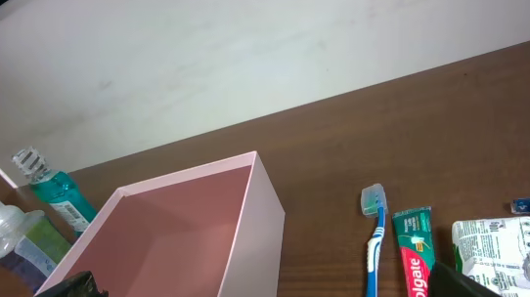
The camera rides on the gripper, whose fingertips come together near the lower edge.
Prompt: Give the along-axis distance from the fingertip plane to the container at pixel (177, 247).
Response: 26.0 cm.

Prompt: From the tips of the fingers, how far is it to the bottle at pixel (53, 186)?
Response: 41.6 cm.

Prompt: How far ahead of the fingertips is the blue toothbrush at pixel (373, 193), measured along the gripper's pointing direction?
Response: 22.1 cm.

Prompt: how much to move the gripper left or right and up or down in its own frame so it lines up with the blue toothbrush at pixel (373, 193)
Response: 12.7 cm to the right and 8.7 cm down.

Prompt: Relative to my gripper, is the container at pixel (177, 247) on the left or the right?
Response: Left.

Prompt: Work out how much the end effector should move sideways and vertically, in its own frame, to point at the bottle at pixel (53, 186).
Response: 26.3 cm to the left and 12.0 cm down.

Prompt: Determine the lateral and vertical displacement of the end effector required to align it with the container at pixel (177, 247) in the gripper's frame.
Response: 9.5 cm to the left and 18.9 cm down.

